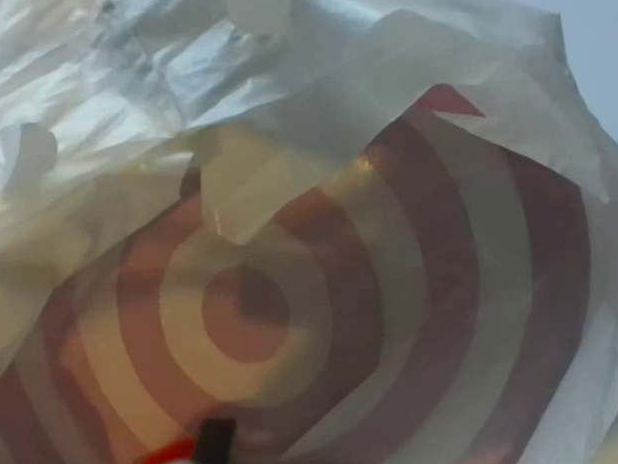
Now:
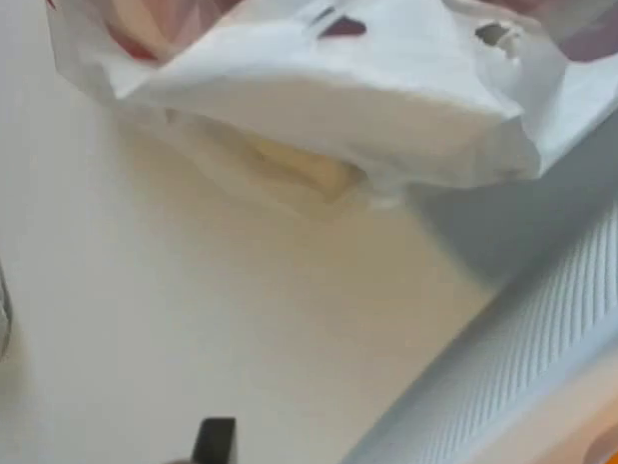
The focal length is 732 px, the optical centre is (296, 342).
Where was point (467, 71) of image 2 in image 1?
out of view
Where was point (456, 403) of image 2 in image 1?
out of view
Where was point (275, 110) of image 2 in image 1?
out of view
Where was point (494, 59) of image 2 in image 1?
out of view
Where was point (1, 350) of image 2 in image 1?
out of view
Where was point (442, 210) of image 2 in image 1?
out of view
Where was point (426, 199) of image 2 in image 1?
out of view
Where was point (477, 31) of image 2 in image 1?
out of view
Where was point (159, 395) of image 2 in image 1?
out of view
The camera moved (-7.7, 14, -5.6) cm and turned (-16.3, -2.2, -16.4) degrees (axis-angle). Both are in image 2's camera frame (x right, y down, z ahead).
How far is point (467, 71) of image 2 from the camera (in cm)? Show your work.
Same point in image 1: out of view, so can't triangulate
Estimated depth ≈ 26.7 cm
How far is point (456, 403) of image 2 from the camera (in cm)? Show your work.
Same point in image 1: out of view, so can't triangulate
Estimated depth ≈ 38.5 cm
